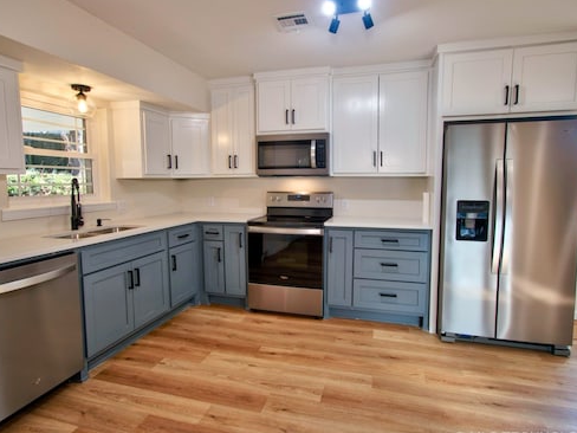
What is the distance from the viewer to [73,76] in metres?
2.17

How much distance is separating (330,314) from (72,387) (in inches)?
82.8

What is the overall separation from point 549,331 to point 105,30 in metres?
3.92

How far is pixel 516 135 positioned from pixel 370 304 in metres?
1.79

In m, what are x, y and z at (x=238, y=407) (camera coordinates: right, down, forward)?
(-0.30, 1.13, 1.93)

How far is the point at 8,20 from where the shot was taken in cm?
161

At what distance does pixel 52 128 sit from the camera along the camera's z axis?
2642 mm

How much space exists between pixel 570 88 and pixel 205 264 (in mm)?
3477

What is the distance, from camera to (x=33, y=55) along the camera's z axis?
182 cm

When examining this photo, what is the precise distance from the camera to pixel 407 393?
80.4 inches

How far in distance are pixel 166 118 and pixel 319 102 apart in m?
1.61

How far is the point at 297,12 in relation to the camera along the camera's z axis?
2024 mm

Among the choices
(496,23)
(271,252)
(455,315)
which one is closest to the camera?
(496,23)

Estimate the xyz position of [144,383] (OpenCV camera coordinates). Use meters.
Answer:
(-0.95, 1.10, 2.14)

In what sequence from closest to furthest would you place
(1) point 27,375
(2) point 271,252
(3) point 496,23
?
(1) point 27,375, (3) point 496,23, (2) point 271,252

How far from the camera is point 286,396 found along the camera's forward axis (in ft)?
6.61

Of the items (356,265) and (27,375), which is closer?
(27,375)

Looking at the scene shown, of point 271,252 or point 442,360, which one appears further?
point 271,252

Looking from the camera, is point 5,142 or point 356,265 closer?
point 5,142

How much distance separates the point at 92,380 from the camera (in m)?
2.18

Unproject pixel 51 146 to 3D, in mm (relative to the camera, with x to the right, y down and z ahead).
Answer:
(-1989, -593, 2638)

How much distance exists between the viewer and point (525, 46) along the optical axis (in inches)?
95.0

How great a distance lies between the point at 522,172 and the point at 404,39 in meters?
1.33
